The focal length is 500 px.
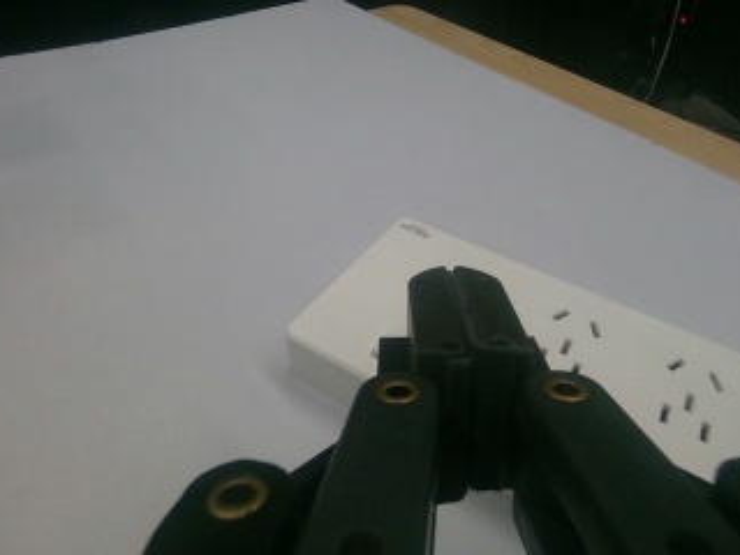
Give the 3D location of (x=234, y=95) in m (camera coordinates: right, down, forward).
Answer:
(-0.103, -0.139, 0.388)

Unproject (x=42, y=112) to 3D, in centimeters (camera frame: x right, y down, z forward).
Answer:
(-22.9, -11.6, 36.2)

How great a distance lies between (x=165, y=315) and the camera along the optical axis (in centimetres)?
22.9

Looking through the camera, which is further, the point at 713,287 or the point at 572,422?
the point at 713,287

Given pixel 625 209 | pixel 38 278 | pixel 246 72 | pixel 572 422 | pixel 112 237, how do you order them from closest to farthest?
pixel 572 422 < pixel 38 278 < pixel 112 237 < pixel 625 209 < pixel 246 72

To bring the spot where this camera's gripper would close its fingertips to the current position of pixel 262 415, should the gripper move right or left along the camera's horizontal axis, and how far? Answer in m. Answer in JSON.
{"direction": "left", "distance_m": 0.055}

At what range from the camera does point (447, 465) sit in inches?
3.04

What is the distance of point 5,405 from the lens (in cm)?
19.6

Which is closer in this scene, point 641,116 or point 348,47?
point 641,116

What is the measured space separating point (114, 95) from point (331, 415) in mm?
319

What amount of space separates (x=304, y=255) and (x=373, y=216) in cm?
4.9

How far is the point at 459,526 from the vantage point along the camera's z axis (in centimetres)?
16.5

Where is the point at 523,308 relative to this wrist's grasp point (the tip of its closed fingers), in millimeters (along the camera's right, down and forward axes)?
(48, 6, 90)

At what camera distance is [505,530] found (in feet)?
0.540

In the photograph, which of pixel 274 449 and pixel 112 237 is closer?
pixel 274 449

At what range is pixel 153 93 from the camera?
1.267 feet

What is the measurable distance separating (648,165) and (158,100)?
35.1 cm

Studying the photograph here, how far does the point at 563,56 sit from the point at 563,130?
4.965 ft

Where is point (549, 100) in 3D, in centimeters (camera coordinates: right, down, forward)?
(14.4, -14.2, 39.6)

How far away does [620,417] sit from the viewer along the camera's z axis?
63 mm

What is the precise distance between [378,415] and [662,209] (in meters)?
0.292

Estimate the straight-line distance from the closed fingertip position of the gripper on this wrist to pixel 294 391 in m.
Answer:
0.108

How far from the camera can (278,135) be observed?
345 mm

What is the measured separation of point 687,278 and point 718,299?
17 millimetres

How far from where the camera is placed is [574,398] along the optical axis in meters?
0.068

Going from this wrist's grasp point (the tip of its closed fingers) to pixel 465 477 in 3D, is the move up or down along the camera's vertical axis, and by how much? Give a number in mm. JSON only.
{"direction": "down", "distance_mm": 25}

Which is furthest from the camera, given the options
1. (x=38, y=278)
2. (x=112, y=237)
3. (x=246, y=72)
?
(x=246, y=72)
